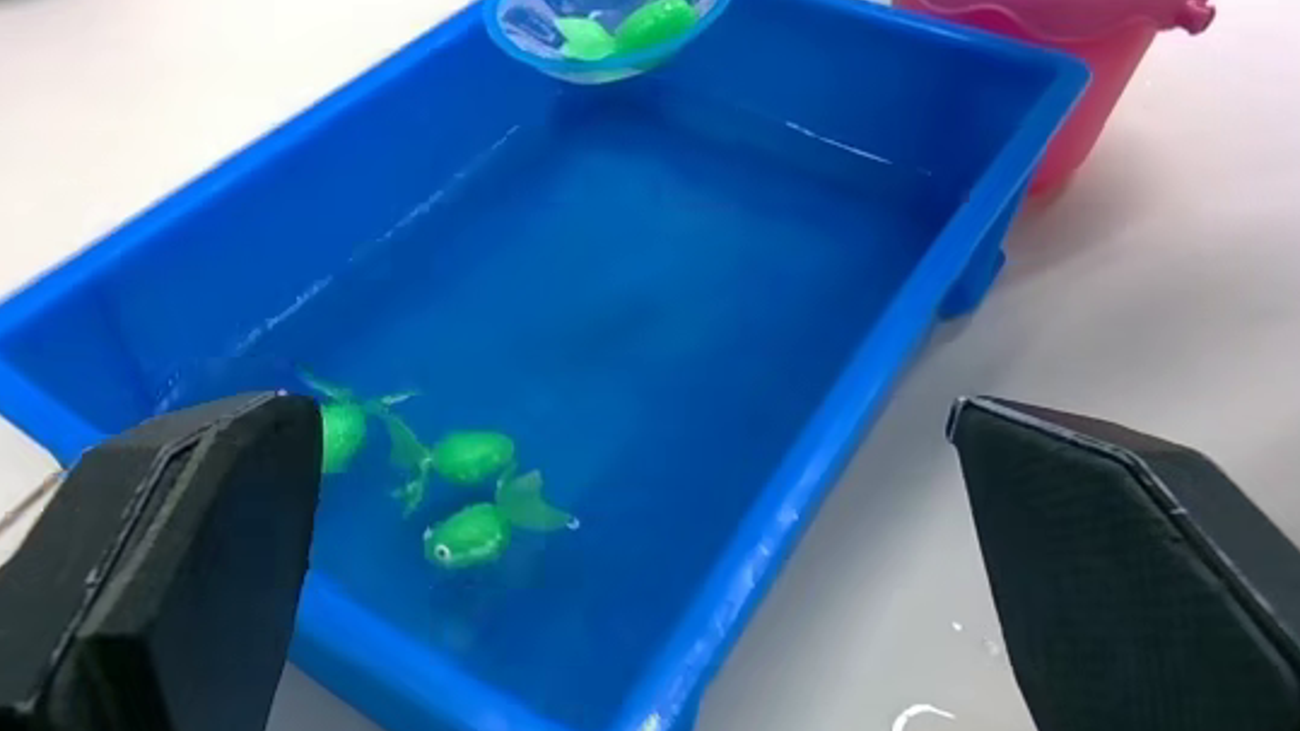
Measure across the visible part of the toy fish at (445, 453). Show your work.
Actual size ~ 3.2 cm
Edges: (395, 463), (511, 442)
Size in pixels = sqrt((511 - 395)**2 + (463 - 442)**2) = 118 px
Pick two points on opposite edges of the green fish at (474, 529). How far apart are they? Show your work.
Actual size ~ 3.3 cm
Edges: (426, 550), (544, 501)
Size in pixels = sqrt((544 - 426)**2 + (550 - 501)**2) = 128 px
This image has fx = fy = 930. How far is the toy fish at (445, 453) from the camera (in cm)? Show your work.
Distance from the camera = focal length * actual size / size in pixels = 930 * 3.2 / 118 = 25.2 cm
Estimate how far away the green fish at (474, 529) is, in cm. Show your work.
Distance from the camera = focal length * actual size / size in pixels = 930 * 3.3 / 128 = 24.0 cm
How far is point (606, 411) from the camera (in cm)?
26.4
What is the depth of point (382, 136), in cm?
28.5
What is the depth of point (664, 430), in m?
0.26
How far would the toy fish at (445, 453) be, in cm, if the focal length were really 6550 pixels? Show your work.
Distance from the camera = focal length * actual size / size in pixels = 6550 * 3.2 / 118 = 177.6 cm
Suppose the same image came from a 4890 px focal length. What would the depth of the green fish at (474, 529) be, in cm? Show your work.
Distance from the camera = focal length * actual size / size in pixels = 4890 * 3.3 / 128 = 126.1 cm
